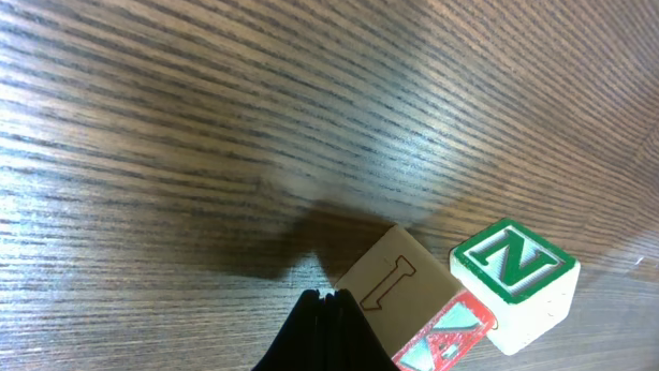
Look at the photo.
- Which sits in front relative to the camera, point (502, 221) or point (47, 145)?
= point (47, 145)
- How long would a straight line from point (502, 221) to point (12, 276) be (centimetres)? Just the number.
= 14.4
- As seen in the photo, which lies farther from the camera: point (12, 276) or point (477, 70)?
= point (477, 70)
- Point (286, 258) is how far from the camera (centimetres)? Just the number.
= 9.7
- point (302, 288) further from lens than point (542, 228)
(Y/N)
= N
